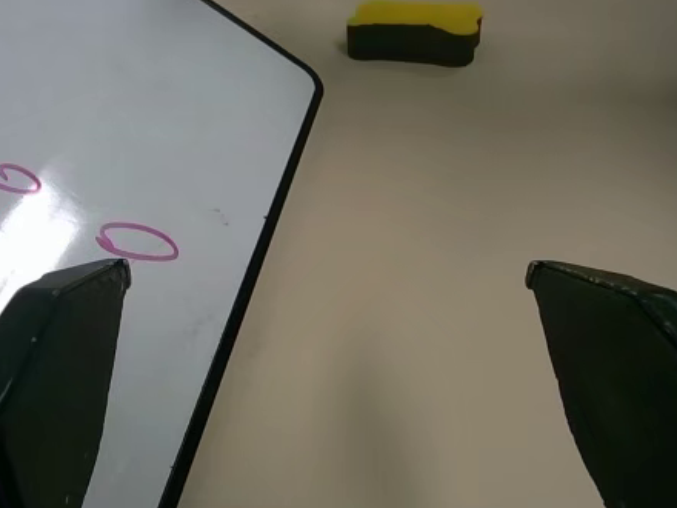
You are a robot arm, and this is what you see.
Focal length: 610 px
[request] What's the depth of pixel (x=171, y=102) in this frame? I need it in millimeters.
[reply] 247 mm
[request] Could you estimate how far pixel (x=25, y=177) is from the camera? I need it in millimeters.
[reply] 186 mm
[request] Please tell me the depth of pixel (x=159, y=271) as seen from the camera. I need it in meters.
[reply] 0.199 m
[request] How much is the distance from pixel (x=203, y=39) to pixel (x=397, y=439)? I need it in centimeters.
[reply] 20.3 cm
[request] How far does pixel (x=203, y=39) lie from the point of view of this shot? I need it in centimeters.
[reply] 28.5 cm
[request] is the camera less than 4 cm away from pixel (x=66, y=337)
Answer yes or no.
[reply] No
